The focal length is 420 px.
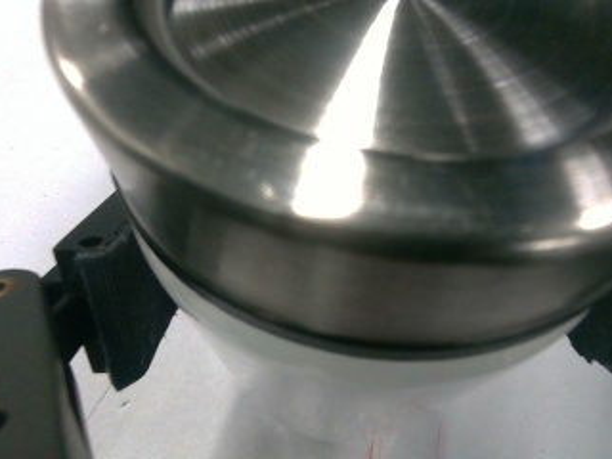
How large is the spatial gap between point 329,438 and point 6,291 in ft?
0.343

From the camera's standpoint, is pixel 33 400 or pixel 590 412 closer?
pixel 33 400

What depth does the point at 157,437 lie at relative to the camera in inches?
5.70

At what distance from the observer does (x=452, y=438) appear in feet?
0.477

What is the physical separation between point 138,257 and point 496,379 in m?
0.139

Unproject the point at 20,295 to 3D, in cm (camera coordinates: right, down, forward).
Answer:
(-4.6, 1.1, 6.9)

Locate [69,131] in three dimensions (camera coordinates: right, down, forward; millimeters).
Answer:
(-116, -49, 210)

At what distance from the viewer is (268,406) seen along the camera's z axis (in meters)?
0.129

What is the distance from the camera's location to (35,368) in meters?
0.057

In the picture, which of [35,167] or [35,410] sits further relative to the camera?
[35,167]

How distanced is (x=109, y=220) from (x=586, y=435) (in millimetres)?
173

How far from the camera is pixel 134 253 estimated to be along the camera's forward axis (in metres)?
0.081

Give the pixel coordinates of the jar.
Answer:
[400, 144]

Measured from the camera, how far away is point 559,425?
148mm

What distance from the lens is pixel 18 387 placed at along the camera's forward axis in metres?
0.054

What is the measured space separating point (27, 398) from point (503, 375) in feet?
0.513

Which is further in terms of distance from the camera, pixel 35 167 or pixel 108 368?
pixel 35 167

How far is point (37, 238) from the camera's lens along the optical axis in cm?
18.1
